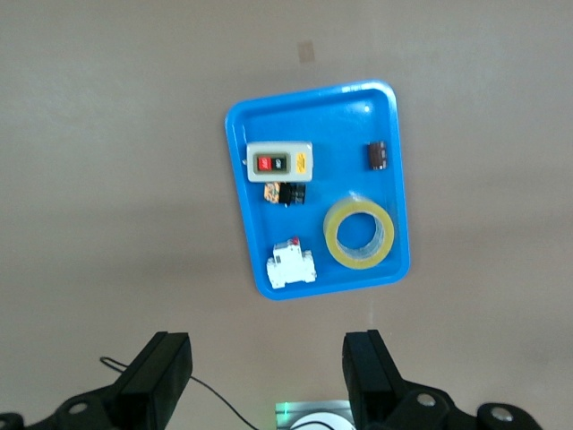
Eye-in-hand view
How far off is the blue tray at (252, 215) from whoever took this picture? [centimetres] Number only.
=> 56.4
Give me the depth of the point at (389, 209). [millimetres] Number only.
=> 581
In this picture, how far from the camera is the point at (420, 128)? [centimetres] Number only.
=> 55.9
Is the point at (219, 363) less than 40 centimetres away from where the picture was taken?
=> no
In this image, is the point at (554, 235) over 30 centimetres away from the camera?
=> yes
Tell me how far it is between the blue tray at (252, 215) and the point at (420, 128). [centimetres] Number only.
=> 30.6
